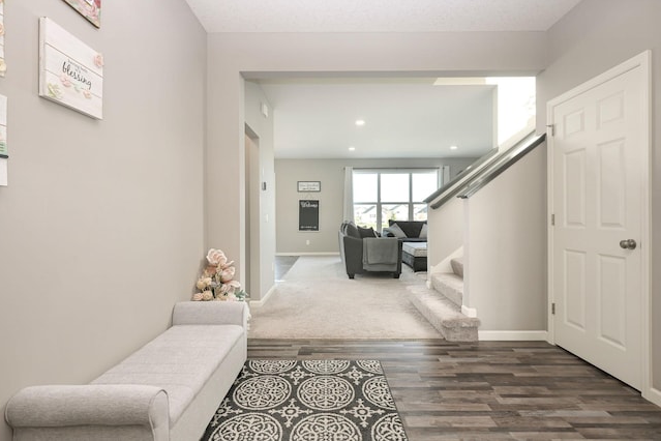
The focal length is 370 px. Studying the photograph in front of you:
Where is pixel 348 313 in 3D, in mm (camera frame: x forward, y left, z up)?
(4041, -192, -1013)

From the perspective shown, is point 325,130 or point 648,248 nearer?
point 648,248

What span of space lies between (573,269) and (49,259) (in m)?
3.25

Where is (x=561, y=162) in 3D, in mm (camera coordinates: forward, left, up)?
(2963, -1849, 468)

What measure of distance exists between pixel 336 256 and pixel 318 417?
7817 mm

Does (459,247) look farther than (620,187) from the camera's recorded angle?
Yes

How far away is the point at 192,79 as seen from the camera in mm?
2771

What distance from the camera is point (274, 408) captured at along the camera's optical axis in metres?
2.05

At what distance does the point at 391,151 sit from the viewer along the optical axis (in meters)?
8.98

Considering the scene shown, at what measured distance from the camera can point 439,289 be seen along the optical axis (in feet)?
13.6

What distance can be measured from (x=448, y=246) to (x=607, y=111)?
2462mm

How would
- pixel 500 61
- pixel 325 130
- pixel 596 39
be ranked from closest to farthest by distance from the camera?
pixel 596 39 < pixel 500 61 < pixel 325 130

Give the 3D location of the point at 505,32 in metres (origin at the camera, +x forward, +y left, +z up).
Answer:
(3.07, -1.45, 1.56)

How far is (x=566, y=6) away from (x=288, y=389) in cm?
334

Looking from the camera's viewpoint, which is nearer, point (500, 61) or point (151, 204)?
point (151, 204)

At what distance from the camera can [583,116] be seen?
8.84ft

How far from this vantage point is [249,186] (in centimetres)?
449

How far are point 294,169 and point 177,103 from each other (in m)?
7.63

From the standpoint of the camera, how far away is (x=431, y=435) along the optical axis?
70.9 inches

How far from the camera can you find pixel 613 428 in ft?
6.13

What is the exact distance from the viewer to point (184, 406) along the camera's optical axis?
4.67 feet

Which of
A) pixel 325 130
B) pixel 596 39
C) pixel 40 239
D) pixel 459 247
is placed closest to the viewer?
pixel 40 239

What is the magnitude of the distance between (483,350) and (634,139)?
70.4 inches
